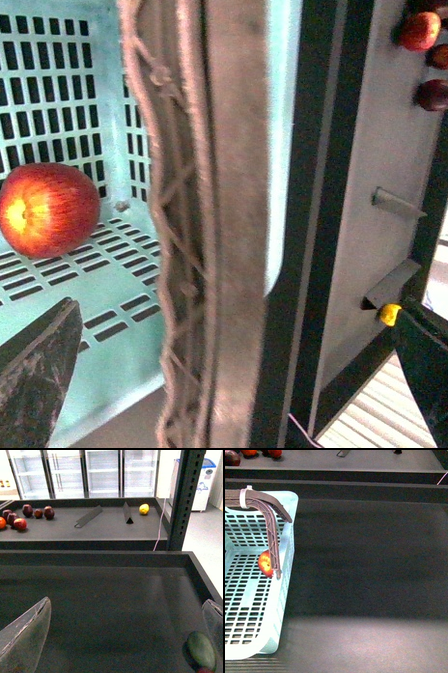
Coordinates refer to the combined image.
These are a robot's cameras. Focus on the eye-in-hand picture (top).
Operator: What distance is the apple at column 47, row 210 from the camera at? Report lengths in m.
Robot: approx. 0.296 m
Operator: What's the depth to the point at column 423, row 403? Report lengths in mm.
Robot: approx. 93 mm
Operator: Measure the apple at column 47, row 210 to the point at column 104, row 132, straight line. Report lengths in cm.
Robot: approx. 11.5 cm
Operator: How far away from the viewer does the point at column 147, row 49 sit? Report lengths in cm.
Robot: approx. 7.4 cm
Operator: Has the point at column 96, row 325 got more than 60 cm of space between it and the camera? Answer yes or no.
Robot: no
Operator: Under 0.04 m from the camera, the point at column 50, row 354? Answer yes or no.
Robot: no
